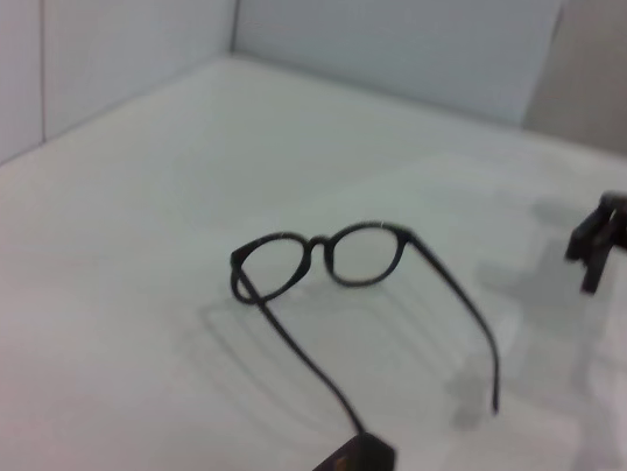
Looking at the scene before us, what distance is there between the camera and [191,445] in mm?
383

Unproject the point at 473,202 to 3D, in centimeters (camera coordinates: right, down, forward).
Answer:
(15.7, -3.3, 70.4)

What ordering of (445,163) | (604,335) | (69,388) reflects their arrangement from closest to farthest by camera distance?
(69,388), (604,335), (445,163)

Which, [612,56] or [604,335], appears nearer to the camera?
[604,335]

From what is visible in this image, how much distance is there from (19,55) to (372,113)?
43.8cm

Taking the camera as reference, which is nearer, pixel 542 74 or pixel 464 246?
pixel 464 246

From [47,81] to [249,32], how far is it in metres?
0.399

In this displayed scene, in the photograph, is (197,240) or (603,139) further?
(603,139)

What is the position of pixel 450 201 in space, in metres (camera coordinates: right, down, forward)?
(0.133, -0.034, 0.697)

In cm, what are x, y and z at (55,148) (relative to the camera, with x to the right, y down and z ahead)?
(-23.5, -7.9, 64.3)

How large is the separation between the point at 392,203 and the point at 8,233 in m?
0.336

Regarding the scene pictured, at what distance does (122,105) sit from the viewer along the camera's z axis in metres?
0.751

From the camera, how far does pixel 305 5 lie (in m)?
0.910

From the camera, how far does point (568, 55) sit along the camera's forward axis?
2.801 ft

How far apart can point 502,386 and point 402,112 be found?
0.495 metres

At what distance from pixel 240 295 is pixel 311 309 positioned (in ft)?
0.169

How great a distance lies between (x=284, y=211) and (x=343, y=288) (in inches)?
4.53

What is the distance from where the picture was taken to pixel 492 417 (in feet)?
1.451

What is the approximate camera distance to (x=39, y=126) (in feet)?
2.029

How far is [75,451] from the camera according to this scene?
367 millimetres

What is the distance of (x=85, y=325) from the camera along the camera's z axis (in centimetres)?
44.9

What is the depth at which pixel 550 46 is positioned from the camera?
854mm

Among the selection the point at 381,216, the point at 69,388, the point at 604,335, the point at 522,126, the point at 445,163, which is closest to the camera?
the point at 69,388
